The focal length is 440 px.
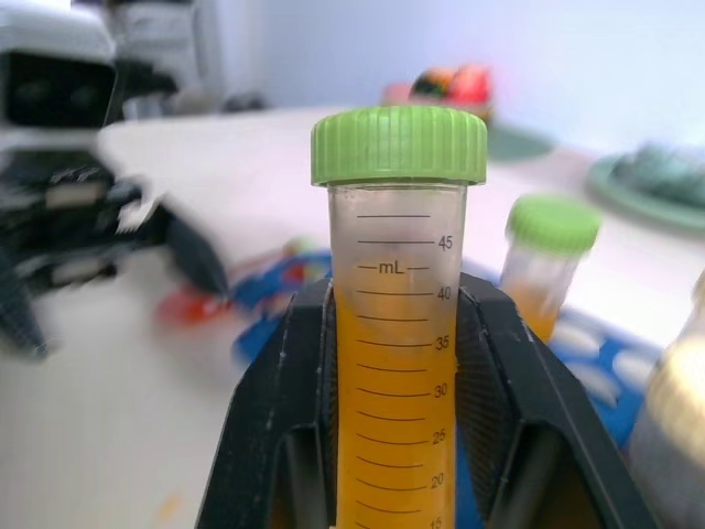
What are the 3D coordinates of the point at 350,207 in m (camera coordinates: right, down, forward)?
(0.001, -0.010, 0.081)

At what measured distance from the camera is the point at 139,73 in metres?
0.192

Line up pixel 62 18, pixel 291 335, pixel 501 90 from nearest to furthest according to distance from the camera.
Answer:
pixel 291 335 < pixel 62 18 < pixel 501 90

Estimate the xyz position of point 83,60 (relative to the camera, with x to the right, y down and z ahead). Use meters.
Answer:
(-0.102, -0.078, 0.166)

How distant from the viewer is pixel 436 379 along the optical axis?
0.084 meters

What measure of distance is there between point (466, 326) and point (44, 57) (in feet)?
0.578

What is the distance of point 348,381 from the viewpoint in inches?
3.40

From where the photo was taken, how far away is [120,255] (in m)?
0.211

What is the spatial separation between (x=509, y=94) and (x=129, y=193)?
0.721 meters

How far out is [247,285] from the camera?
25.2 centimetres

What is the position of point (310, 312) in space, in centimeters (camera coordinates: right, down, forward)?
(-0.7, 0.9, 8.0)

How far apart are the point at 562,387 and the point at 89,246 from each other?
202 mm

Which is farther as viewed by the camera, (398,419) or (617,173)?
(617,173)

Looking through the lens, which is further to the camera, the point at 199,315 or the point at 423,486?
the point at 199,315

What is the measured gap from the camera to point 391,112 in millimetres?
72

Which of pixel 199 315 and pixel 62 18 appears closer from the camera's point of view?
pixel 62 18

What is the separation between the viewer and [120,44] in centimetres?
18.1

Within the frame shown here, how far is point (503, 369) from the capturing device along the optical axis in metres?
0.064

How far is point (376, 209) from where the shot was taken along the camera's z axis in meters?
0.078

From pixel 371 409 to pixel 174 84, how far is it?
19.7 centimetres

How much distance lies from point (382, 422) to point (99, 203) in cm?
16.7

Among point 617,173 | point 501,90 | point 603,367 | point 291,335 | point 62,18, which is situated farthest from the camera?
point 501,90
